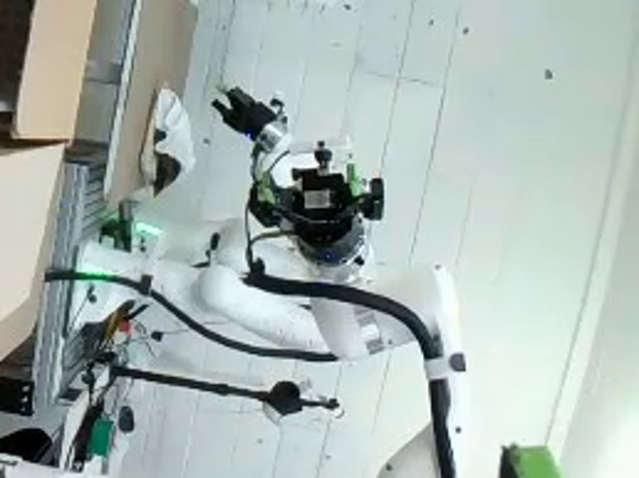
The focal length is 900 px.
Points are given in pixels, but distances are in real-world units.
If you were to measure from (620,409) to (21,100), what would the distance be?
2723 mm

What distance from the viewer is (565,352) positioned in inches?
132.11

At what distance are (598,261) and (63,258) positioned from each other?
2131 mm

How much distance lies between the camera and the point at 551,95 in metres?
3.23

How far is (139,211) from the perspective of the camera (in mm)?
2689

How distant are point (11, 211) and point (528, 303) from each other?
2.96 metres

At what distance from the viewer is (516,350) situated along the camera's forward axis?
336.9 cm

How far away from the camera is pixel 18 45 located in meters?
0.53

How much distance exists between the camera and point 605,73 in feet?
10.50

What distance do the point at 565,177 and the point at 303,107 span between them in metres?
1.01

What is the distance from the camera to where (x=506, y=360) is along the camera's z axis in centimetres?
337.6

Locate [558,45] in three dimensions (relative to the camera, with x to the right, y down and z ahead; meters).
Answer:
(0.895, -0.698, 3.198)

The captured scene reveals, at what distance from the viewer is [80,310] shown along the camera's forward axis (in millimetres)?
1978

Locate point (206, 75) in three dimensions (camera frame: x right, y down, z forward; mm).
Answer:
(-408, -602, 3253)

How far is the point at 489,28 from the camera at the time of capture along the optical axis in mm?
3202

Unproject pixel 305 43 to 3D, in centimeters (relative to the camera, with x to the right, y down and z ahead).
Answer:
(-4.1, -71.5, 324.8)
